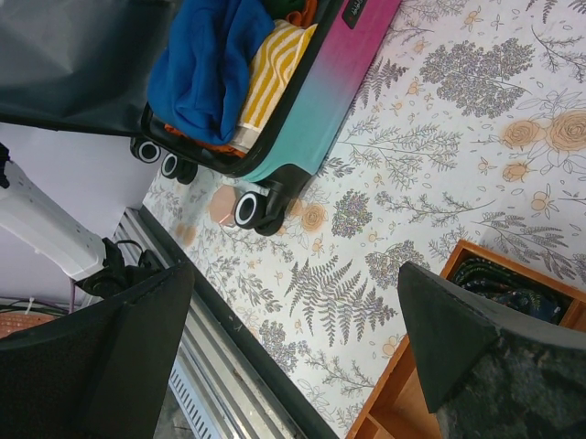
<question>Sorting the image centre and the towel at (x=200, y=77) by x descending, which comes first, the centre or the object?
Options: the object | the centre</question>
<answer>the centre</answer>
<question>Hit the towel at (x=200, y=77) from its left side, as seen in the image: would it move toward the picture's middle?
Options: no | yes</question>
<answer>yes</answer>
